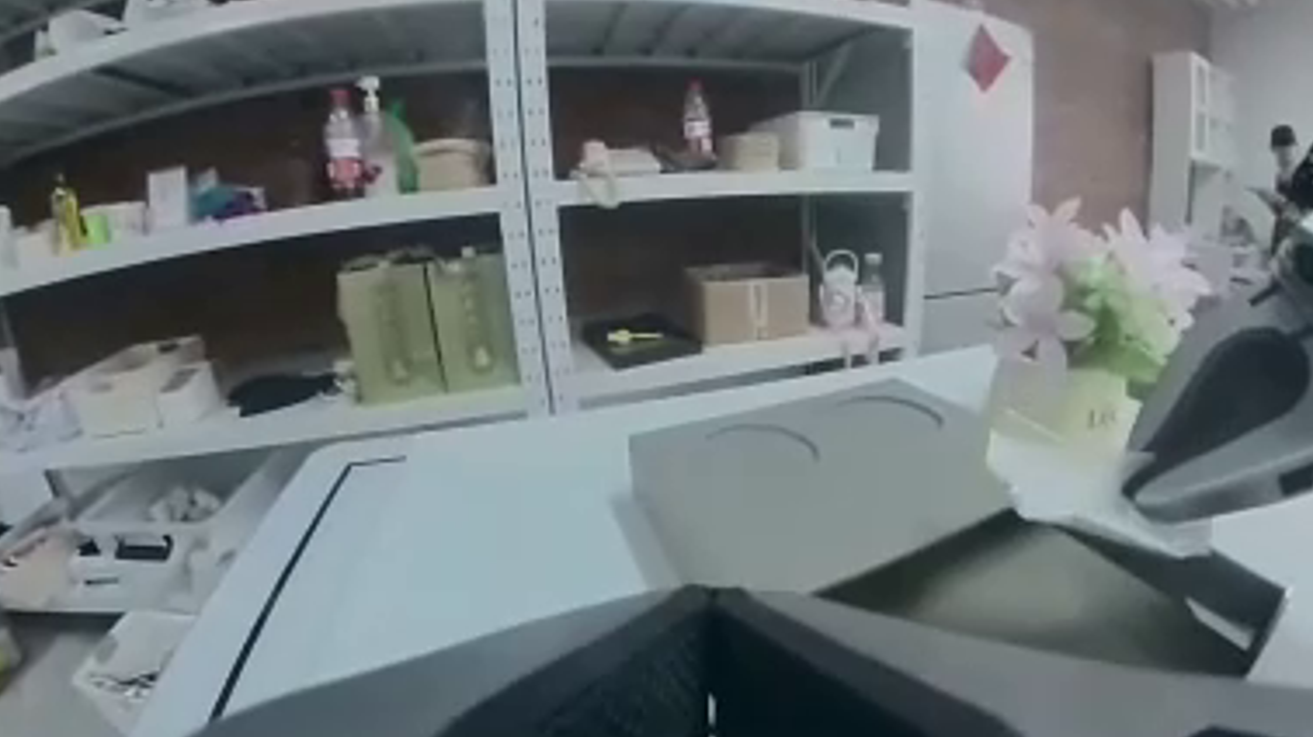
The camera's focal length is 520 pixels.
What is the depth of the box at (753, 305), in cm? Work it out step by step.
Real span ~ 30.8 cm
Opposite edges: (689, 305), (807, 305)
Span in the image = 807 - 689 = 118 px
Depth = focal length * real span / span in the image = 520 * 30.8 / 118 = 135.7 cm
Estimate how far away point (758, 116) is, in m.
1.739
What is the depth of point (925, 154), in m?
1.261
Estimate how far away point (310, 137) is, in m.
1.308
